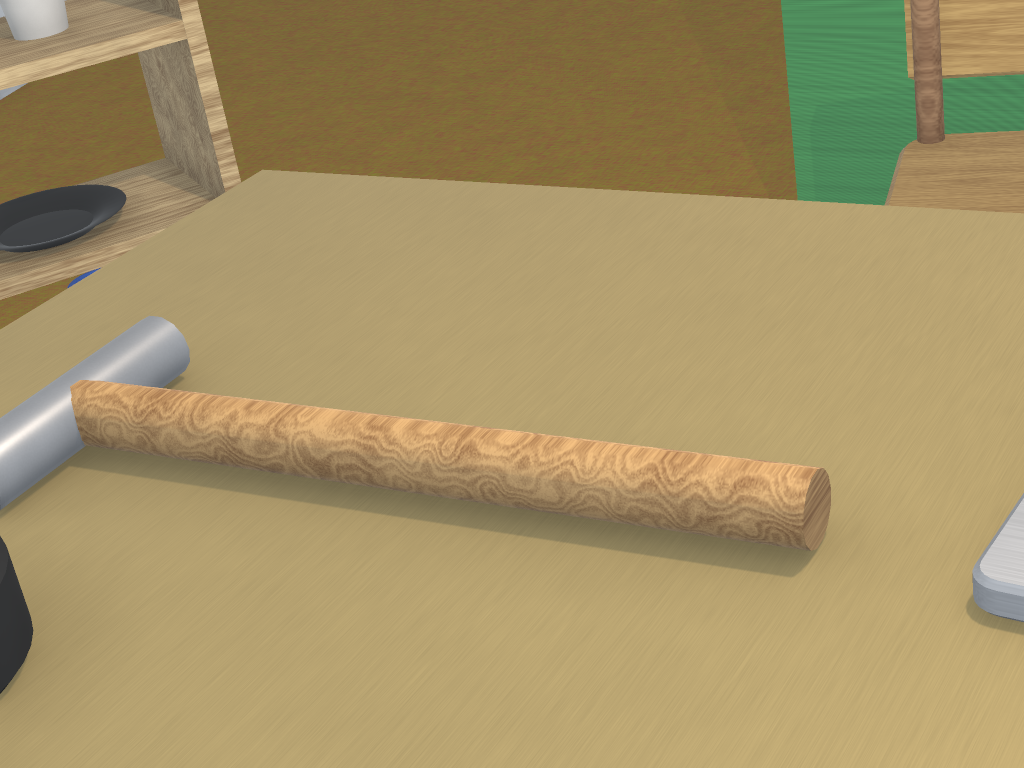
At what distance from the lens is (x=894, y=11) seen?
2.347 meters

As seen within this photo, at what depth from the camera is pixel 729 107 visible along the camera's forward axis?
3360mm

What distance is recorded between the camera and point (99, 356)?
65.0 cm

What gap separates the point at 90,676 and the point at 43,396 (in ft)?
0.504

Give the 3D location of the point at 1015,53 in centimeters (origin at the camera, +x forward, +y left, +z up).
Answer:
(168.4, -50.3, 33.0)

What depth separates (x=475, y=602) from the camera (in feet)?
1.667

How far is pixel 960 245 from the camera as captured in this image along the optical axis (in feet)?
2.234

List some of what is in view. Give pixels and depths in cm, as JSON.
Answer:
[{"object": "hammer", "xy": [399, 451], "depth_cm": 55.7}]

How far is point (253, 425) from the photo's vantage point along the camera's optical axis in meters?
0.586

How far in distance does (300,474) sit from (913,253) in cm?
26.8

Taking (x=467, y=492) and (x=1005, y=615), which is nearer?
(x=1005, y=615)

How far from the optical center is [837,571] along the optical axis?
493 mm

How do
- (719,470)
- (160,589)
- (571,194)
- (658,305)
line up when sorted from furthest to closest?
(571,194)
(658,305)
(160,589)
(719,470)

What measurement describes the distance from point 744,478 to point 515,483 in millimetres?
77

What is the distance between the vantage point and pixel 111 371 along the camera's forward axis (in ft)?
2.115

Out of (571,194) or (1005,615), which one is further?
(571,194)

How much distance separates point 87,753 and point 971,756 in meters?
0.239

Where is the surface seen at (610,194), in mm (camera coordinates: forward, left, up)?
(792, -46, 89)
